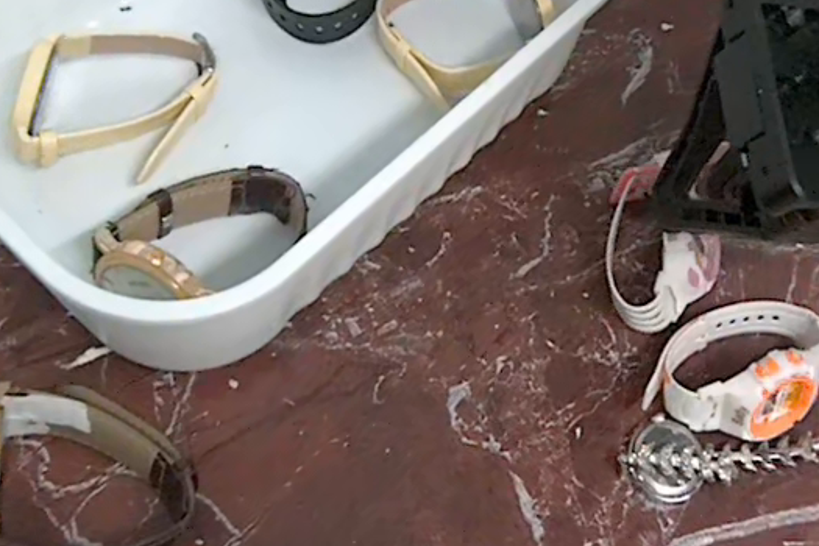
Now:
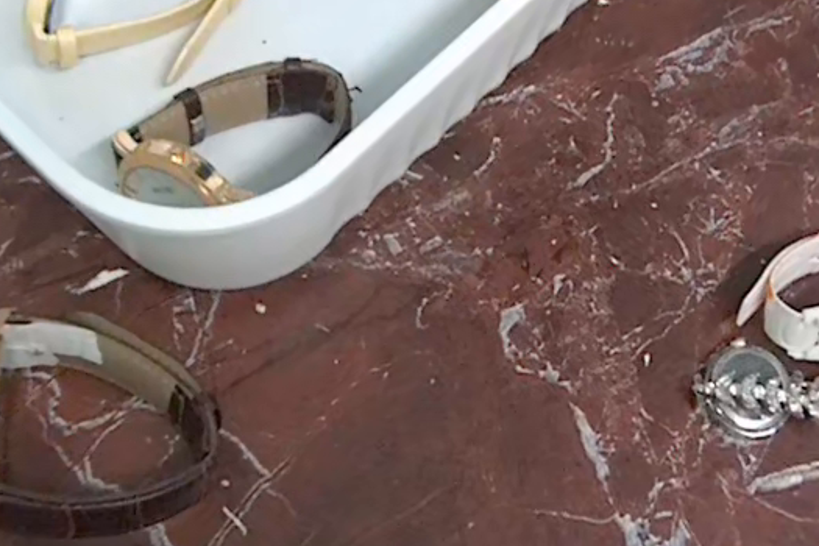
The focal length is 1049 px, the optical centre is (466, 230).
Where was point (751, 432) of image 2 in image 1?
[669, 498]
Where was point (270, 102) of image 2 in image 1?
[233, 203]
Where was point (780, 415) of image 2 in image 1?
[695, 481]
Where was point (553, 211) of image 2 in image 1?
[496, 299]
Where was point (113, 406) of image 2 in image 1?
[97, 471]
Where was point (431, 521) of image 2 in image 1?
out of view
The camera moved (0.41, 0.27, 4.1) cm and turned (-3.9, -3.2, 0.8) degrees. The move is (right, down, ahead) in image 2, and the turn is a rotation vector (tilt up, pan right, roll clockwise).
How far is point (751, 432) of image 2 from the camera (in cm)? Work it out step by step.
In image 1: (669, 498)
Lens distortion: small, but non-square pixels can throw off triangulation
Depth by eye ~ 30.9 cm
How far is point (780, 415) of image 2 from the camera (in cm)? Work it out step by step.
In image 1: (695, 481)
Lens distortion: small, but non-square pixels can throw off triangulation
Depth by eye ~ 30.9 cm
